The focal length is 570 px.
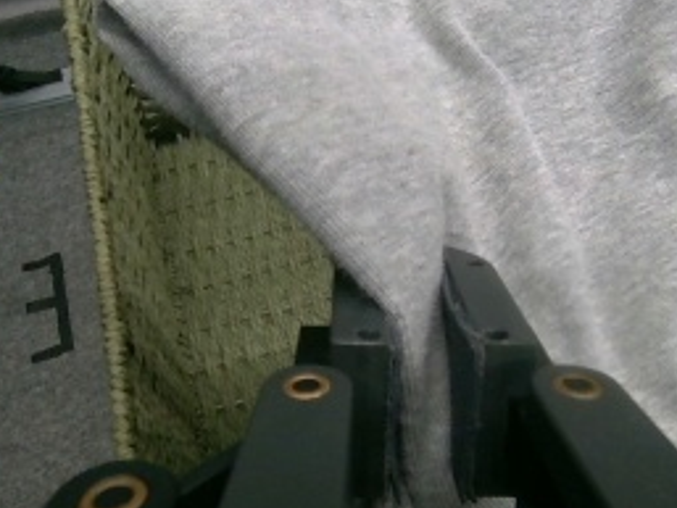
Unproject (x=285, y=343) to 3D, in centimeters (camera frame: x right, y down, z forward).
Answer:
(-2.8, 4.7, 30.2)

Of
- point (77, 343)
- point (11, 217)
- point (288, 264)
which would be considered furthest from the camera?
point (11, 217)

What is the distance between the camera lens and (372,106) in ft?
0.29

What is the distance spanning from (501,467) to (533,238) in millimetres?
43

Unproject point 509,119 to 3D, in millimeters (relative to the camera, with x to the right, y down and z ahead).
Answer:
(31, -24, 103)

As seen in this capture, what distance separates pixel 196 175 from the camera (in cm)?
35.4

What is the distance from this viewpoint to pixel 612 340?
105mm

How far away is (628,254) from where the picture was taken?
0.11m

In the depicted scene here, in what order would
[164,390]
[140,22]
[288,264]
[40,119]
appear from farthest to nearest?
[40,119], [288,264], [164,390], [140,22]

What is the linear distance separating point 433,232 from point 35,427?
3.134 ft

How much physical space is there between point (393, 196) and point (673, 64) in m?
0.08

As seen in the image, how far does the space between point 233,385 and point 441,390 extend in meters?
0.23

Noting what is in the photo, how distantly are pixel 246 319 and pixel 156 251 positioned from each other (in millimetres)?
59

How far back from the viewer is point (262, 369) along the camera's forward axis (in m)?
0.30

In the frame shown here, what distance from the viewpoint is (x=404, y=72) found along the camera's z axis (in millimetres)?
100

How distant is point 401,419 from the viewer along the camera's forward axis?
8.0 cm

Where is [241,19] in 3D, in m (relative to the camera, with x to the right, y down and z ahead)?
(-0.015, -0.037, 0.092)

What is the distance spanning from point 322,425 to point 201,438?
0.23 m

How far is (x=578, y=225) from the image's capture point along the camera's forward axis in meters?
0.11

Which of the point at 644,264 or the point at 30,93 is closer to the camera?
the point at 644,264

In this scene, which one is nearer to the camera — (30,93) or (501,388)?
(501,388)

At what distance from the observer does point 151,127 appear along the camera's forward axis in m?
0.36
